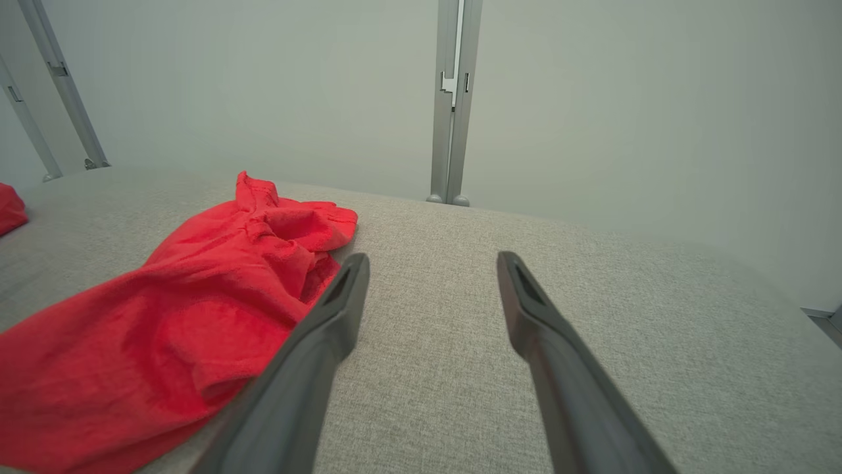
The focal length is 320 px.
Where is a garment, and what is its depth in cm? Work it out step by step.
Location: (229, 290)
Edges: (132, 271), (222, 406)
Size in pixels = √((222 − 132)² + (406 − 271)²) = 162 px
Actual size ≈ 8.2 cm
Distance from the camera = focal length × actual size / size in pixels = 320 × 8.2 / 162 = 16.2 cm
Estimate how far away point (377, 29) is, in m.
0.582
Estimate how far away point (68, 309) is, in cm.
13.9
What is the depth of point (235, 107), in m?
0.707
